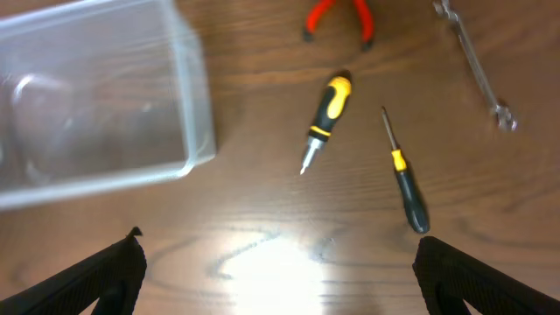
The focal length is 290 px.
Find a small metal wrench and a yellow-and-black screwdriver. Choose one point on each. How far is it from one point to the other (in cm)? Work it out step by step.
Small metal wrench: at (499, 109), depth ≈ 31.7 cm
Yellow-and-black screwdriver: at (339, 87), depth ≈ 31.5 cm
Offset across the image ≈ 18.3 cm
Depth offset = 31.7 - 31.5 = 0.2 cm
Straight-line distance = √(offset across the image² + depth offset²) = √(18.3² + 0.2²) = 18.3 cm
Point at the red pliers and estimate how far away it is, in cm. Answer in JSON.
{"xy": [313, 14], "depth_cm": 33.1}
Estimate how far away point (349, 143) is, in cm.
34.4
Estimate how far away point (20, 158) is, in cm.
41.1
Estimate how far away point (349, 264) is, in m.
0.350
